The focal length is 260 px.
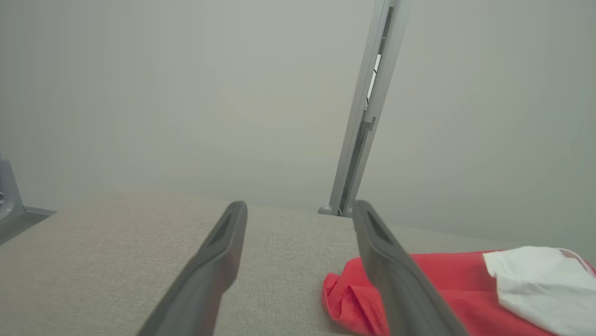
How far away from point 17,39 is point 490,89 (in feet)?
3.700

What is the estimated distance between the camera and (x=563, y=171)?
0.665 metres

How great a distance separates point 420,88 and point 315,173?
0.323 m

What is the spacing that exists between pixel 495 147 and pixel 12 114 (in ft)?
4.149

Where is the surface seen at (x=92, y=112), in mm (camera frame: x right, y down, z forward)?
(-519, -141, 676)

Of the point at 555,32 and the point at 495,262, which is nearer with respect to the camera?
the point at 495,262

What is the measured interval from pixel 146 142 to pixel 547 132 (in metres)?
1.024

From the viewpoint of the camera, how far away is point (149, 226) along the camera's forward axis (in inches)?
13.28

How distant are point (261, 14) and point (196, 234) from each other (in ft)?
1.603

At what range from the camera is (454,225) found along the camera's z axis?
2.420ft

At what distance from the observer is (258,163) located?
2.300ft

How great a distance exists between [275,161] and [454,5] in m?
0.528

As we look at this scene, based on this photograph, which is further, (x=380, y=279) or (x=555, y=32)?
(x=555, y=32)

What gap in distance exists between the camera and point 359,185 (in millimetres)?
717

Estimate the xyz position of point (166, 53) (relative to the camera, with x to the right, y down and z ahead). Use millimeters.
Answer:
(-300, -261, 623)

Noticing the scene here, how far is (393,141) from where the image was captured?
0.671 meters

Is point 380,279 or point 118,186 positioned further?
point 118,186

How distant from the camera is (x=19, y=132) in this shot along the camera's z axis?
70.3cm

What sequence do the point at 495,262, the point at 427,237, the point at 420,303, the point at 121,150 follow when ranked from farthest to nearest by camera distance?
the point at 121,150 > the point at 427,237 > the point at 495,262 > the point at 420,303

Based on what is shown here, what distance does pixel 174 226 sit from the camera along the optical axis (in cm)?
34.3

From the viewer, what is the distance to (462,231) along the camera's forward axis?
29.17 inches

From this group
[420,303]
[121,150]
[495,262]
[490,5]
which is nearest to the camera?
[420,303]

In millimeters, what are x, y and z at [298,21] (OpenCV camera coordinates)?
(0, -313, 591)
